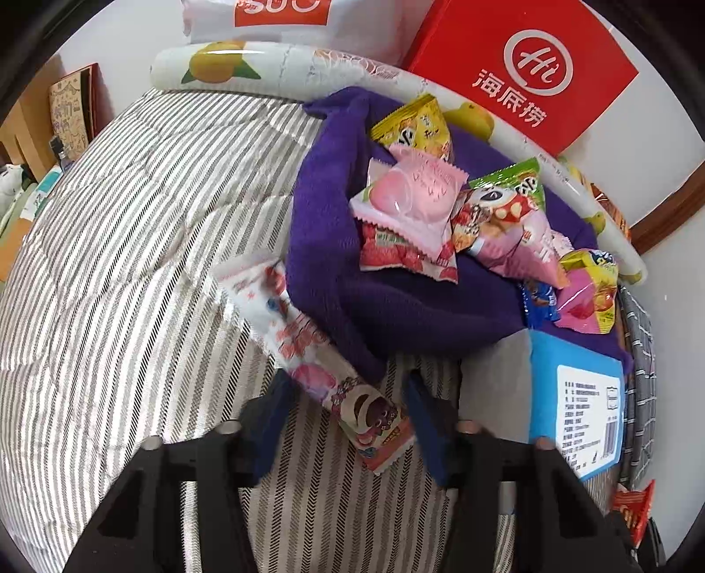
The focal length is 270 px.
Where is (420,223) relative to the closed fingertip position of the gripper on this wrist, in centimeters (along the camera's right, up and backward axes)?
(3.8, 7.8, -0.4)

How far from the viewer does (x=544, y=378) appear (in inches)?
3.75

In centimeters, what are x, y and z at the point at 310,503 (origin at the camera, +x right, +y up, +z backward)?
(-1.8, -9.5, -10.5)

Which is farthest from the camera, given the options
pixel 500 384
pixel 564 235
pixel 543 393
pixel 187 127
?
pixel 564 235

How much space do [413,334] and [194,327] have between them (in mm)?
105

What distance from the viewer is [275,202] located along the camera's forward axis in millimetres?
160

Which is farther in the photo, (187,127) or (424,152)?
(187,127)

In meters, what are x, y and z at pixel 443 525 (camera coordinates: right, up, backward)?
(0.057, -0.129, -0.113)

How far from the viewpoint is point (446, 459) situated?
6.7 centimetres

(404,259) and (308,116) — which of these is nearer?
(404,259)

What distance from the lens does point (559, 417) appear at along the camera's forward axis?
9.0cm

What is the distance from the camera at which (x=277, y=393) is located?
0.315 feet

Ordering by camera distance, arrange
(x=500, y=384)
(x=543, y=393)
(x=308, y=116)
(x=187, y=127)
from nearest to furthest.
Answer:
(x=543, y=393), (x=500, y=384), (x=187, y=127), (x=308, y=116)

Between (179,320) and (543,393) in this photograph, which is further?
(179,320)

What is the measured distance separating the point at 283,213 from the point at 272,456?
0.135 m

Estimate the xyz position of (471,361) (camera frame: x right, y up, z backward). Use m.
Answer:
(0.071, -0.032, -0.143)

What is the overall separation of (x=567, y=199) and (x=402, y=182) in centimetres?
27.5

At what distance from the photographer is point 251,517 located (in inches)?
3.67

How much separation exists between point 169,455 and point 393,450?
9.9cm

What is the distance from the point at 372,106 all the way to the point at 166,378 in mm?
245

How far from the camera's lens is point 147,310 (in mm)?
114

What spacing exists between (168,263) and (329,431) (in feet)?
0.411

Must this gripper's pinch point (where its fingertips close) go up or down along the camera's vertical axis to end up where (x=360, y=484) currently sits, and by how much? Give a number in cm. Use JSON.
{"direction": "down", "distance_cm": 5.4}

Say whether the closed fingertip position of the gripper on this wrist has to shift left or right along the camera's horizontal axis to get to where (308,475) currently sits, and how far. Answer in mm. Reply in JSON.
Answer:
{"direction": "left", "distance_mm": 19}

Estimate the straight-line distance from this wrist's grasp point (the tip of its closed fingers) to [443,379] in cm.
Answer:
5.9

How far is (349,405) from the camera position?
0.349 feet

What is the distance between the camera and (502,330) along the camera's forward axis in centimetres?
12.2
